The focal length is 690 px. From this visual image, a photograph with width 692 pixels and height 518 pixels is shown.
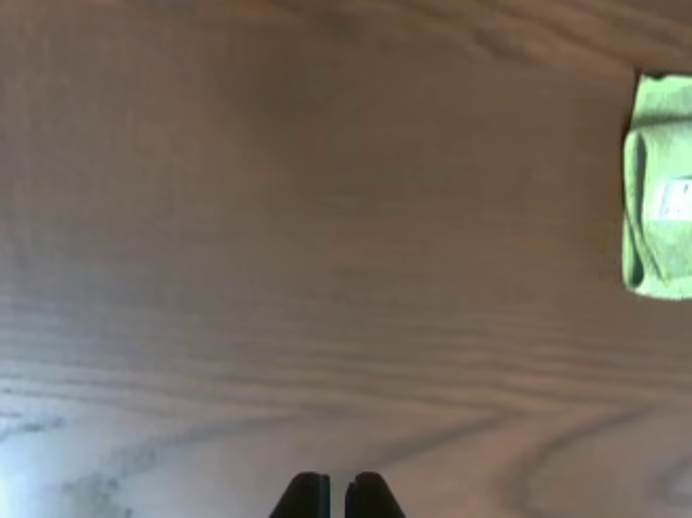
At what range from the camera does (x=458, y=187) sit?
0.344 metres

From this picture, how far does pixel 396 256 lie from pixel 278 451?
109mm

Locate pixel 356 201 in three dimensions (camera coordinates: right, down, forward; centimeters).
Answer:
(0.5, -2.7, 32.8)

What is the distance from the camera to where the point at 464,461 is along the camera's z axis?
356 millimetres

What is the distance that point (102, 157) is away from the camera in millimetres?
292

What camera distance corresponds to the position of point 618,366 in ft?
1.252

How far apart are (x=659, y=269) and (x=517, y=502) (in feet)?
0.492

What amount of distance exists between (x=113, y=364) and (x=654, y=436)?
0.298 m

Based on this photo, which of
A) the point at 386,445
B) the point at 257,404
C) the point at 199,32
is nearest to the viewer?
the point at 199,32

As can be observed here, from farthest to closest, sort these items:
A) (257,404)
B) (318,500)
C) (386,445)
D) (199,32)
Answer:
(386,445)
(257,404)
(199,32)
(318,500)

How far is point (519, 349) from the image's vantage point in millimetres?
361

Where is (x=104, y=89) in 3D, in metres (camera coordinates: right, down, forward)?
(-0.103, -0.072, 0.290)

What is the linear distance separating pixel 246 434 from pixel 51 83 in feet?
0.580

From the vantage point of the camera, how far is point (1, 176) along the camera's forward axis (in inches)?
11.04

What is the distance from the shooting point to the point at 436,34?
335mm

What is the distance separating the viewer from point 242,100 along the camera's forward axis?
1.011 ft

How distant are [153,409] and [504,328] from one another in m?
0.179

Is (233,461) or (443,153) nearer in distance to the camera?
(233,461)

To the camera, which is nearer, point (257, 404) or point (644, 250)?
point (257, 404)

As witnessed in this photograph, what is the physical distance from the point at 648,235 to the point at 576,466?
5.22 inches

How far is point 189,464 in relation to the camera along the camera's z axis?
1.027ft

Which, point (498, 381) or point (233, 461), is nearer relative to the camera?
point (233, 461)

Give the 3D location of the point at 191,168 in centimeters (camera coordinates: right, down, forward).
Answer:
(-6.9, -4.0, 30.4)
